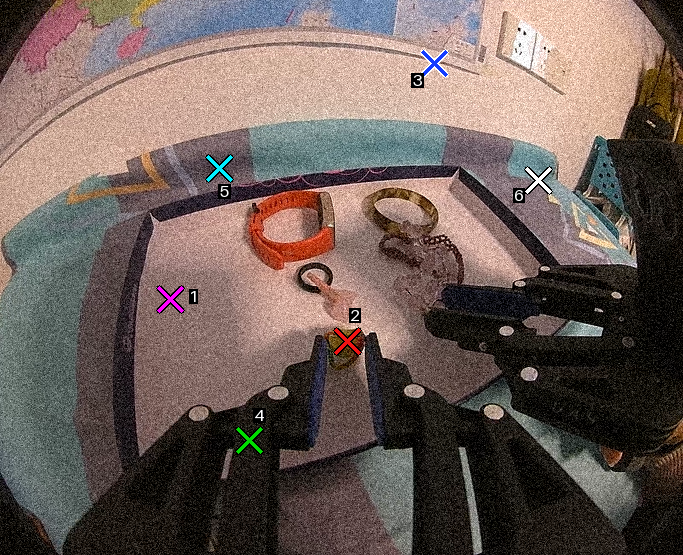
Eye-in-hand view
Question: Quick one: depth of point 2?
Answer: 12.5 centimetres

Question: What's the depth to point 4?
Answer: 5.7 centimetres

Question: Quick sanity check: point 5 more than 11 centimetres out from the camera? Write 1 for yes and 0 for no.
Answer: 1

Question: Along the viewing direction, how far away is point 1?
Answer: 14.4 centimetres

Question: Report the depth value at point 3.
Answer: 23.4 centimetres

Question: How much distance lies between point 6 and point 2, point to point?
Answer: 45.7 centimetres

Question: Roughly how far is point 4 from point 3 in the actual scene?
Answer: 38.4 centimetres

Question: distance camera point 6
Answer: 34.9 centimetres

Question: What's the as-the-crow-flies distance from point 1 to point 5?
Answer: 15.9 centimetres

